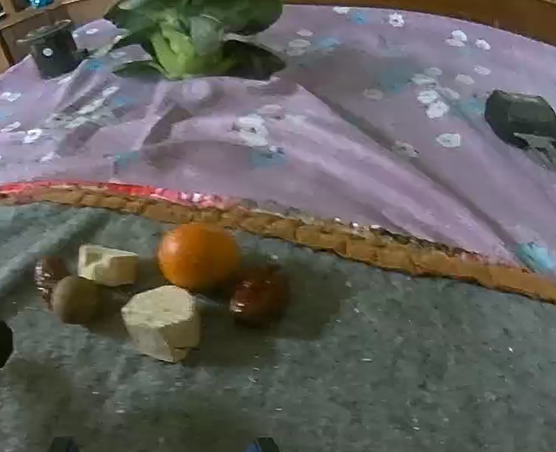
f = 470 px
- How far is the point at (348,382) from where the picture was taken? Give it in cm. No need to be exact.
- about 17 centimeters
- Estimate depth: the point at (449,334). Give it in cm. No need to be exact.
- about 18 centimeters
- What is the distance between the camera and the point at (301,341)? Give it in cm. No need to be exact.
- about 18 centimeters
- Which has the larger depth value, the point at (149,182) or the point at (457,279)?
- the point at (149,182)
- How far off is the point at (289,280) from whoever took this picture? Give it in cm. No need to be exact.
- about 21 centimeters
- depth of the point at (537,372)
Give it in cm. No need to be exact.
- about 16 centimeters
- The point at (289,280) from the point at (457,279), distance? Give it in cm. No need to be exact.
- about 8 centimeters
